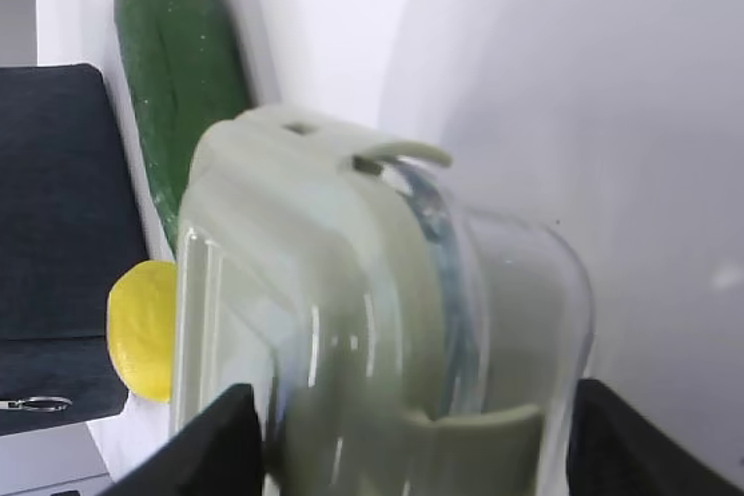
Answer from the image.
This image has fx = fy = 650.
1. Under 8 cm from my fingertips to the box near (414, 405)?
Yes
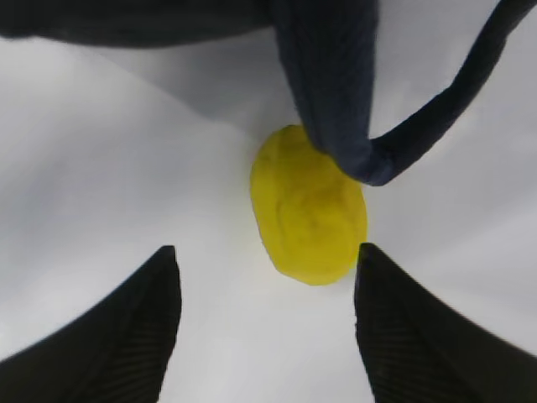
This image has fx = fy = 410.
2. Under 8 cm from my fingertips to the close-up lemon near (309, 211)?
Yes
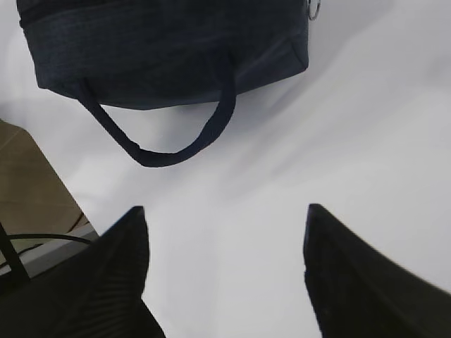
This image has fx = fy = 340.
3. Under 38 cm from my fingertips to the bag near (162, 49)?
Yes
